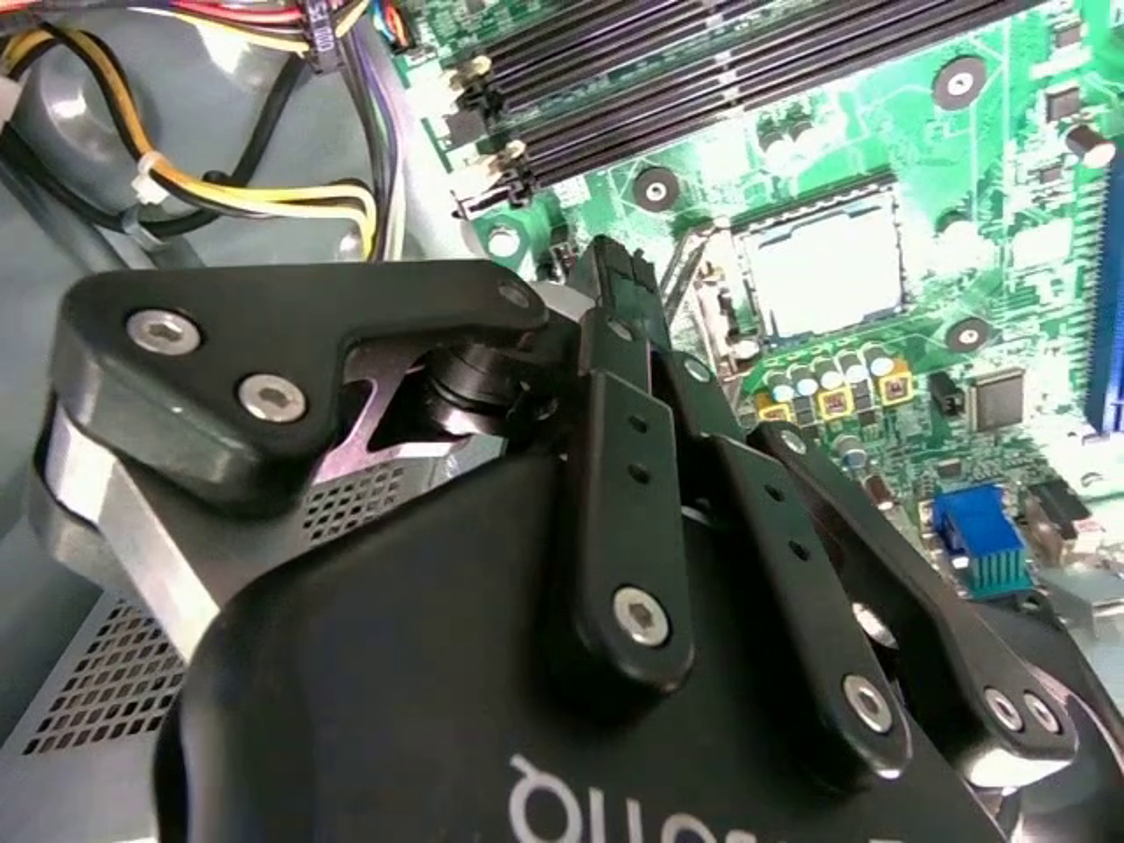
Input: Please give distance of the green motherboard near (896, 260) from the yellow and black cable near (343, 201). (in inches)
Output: 5.7
